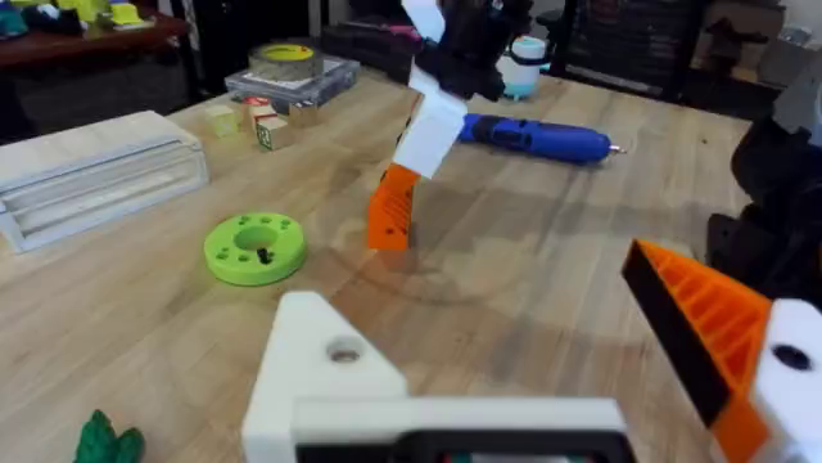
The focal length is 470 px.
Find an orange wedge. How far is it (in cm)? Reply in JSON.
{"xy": [391, 208], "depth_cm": 43.0}
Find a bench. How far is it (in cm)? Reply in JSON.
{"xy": [552, 256], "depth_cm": 46.4}
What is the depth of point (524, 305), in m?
0.406
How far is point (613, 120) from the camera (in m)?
0.764
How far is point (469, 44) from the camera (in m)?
0.327
